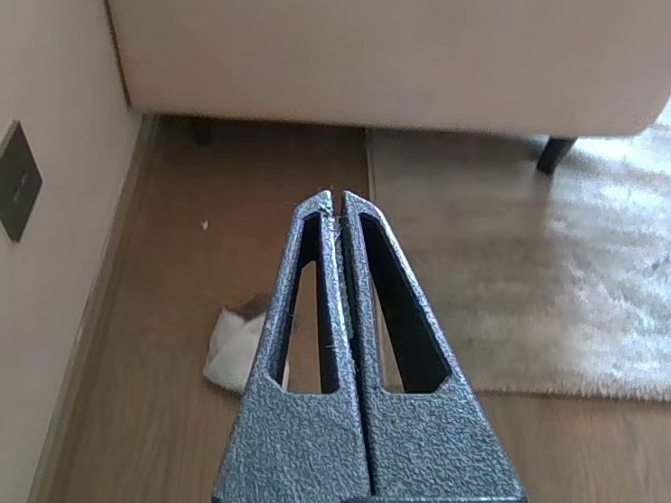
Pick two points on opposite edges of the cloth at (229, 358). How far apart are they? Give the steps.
Physical span ≈ 10.1 cm
Edge pixels: (221, 387), (241, 315)
Apparent span = √((241 - 221)² + (387 - 315)²) = 75 px
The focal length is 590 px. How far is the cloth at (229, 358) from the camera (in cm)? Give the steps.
Depth = focal length × physical span / apparent span = 590 × 10.1 / 75 = 79.5 cm
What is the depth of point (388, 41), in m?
0.830
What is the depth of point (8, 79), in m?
0.530
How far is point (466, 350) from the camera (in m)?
0.862
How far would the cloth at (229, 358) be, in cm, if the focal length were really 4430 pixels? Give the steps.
Depth = focal length × physical span / apparent span = 4430 × 10.1 / 75 = 596.6 cm
